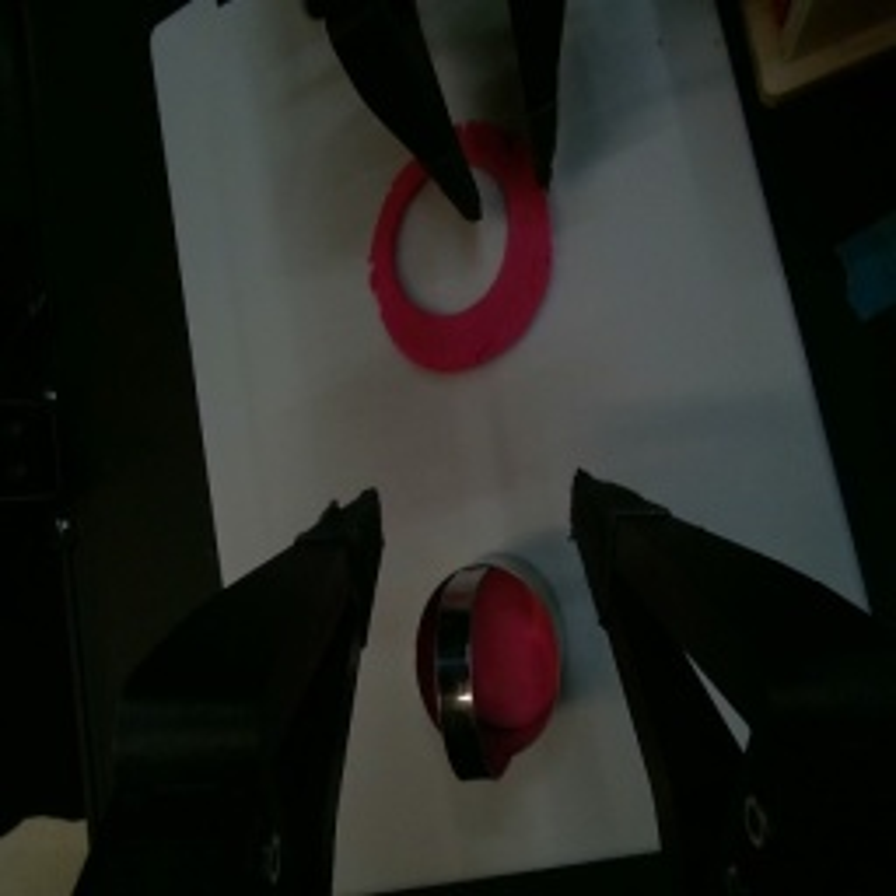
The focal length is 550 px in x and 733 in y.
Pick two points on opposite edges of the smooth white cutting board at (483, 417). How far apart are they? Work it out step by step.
True size ≈ 25.6 cm
Edge pixels: (209, 457), (805, 371)
Size in the image = √((805 − 209)² + (457 − 371)²) = 602 px
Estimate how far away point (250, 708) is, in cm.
7.1
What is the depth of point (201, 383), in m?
0.28
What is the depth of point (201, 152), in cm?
28.3
